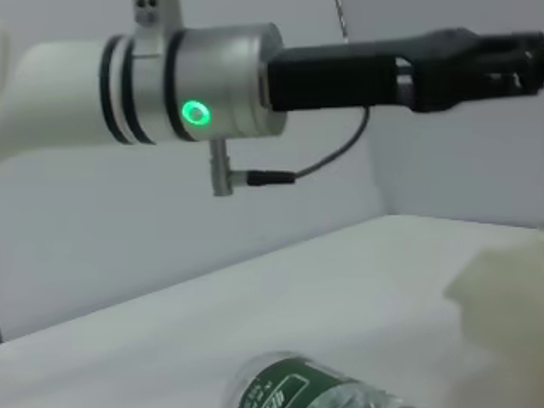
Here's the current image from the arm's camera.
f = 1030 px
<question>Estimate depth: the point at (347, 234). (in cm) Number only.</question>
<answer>100.7</answer>
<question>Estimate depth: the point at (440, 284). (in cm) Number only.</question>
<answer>77.8</answer>
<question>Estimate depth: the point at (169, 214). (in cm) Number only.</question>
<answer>95.9</answer>
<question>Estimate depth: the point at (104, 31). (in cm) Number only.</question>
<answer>92.2</answer>
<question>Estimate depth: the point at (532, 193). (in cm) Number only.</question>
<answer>86.3</answer>
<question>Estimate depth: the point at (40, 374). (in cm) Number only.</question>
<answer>77.3</answer>
